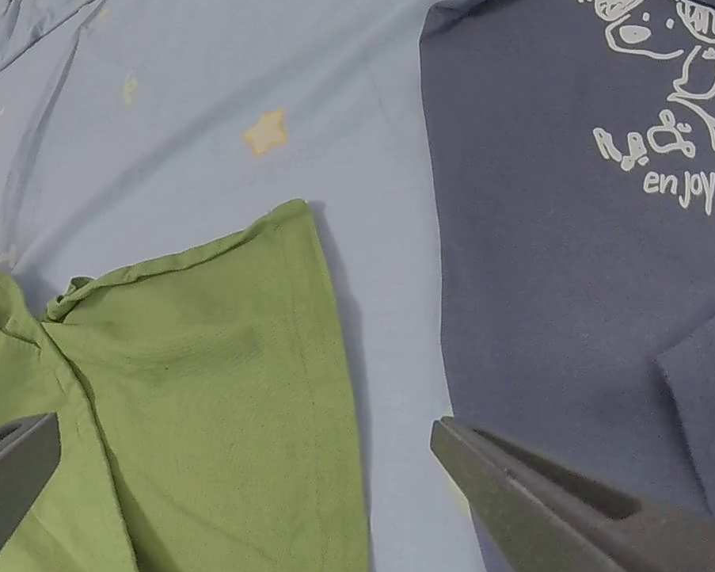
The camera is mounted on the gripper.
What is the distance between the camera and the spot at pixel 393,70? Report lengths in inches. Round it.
9 in
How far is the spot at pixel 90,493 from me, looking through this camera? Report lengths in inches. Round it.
8 in
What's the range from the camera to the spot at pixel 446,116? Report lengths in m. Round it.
0.22 m
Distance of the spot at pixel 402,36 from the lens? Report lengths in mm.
246 mm
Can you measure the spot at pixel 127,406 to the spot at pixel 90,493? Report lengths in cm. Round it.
7 cm
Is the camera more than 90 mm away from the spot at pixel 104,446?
yep
